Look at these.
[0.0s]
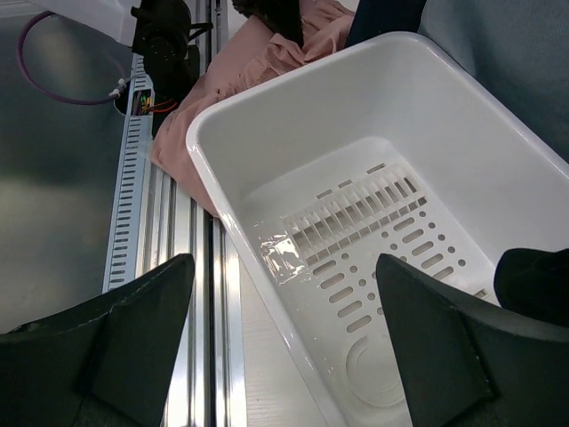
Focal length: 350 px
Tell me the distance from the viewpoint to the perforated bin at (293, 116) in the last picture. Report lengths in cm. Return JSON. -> {"estimate_cm": 38.9}
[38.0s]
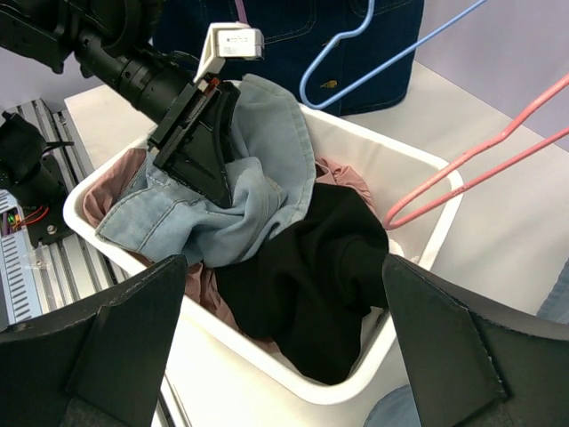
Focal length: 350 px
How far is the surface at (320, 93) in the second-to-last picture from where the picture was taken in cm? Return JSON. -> {"estimate_cm": 38.2}
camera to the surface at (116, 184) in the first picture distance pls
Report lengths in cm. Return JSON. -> {"estimate_cm": 50.1}
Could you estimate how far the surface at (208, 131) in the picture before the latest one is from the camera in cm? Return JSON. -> {"estimate_cm": 33.6}
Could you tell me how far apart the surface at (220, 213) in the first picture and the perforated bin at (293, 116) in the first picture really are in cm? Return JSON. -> {"estimate_cm": 16.2}
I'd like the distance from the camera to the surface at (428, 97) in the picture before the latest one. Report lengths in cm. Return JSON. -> {"estimate_cm": 38.7}
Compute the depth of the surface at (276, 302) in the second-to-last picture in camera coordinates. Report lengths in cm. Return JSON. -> {"estimate_cm": 25.2}
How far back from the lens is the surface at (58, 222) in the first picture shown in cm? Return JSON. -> {"estimate_cm": 47.8}
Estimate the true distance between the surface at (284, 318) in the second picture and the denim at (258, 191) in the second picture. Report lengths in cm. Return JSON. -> {"estimate_cm": 12.3}
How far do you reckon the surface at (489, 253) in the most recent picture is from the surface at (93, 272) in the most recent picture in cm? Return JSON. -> {"estimate_cm": 57.0}
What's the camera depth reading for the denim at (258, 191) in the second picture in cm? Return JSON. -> {"estimate_cm": 33.8}
